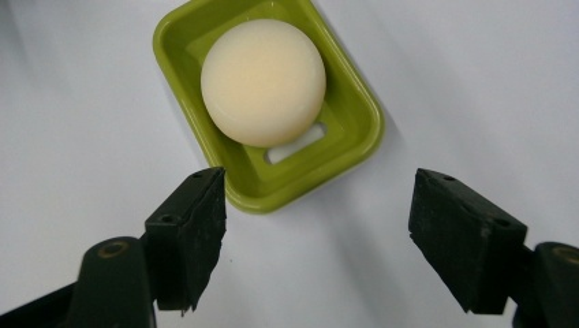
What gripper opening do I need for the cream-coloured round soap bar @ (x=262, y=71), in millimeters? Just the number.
63
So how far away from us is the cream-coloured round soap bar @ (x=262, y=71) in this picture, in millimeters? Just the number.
146
